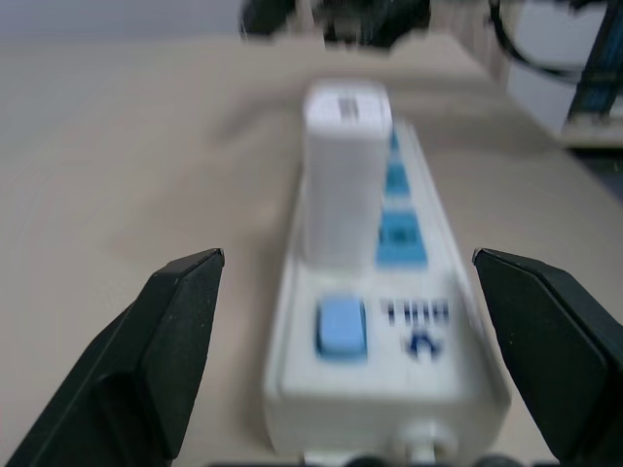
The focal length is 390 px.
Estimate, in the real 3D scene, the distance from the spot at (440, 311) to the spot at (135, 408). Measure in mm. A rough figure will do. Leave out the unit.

78

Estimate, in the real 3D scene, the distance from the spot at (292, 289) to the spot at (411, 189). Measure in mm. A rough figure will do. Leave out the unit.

74

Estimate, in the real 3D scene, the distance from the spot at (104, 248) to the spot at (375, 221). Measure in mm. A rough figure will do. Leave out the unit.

127

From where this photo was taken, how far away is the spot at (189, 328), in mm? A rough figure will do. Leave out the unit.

78

